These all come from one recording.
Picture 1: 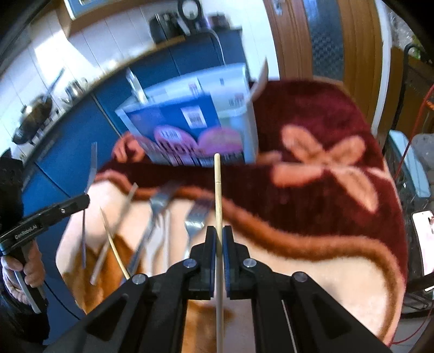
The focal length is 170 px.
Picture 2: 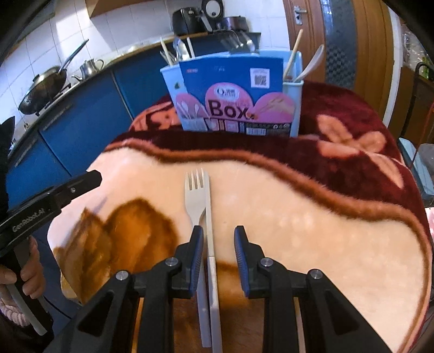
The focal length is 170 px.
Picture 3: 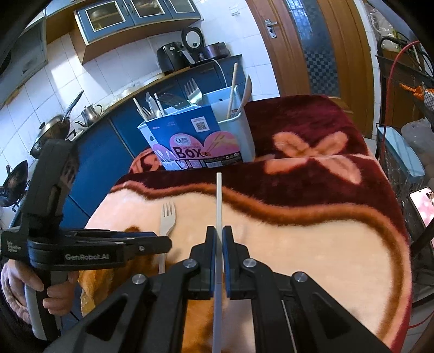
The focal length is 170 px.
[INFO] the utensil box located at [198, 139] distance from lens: 23.4 centimeters
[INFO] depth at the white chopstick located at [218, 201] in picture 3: 14.1 centimeters
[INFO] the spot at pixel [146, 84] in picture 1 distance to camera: 64.6 centimeters
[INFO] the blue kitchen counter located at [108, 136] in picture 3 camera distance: 63.4 centimeters
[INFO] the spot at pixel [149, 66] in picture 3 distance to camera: 106.7 centimeters
